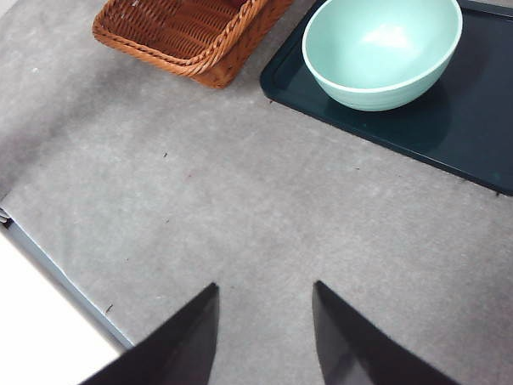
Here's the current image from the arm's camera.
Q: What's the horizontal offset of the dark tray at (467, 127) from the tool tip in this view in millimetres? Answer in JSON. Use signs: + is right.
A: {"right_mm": 160}
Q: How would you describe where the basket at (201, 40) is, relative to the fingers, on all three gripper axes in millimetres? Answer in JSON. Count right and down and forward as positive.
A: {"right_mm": -72, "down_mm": -87, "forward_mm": 379}
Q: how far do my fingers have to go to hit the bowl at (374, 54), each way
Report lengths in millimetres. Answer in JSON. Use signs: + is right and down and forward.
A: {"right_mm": 103, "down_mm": -71, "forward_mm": 279}
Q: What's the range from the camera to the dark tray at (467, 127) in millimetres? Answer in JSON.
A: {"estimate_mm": 303}
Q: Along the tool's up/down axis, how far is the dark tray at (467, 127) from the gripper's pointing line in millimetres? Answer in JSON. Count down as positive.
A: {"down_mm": -17}
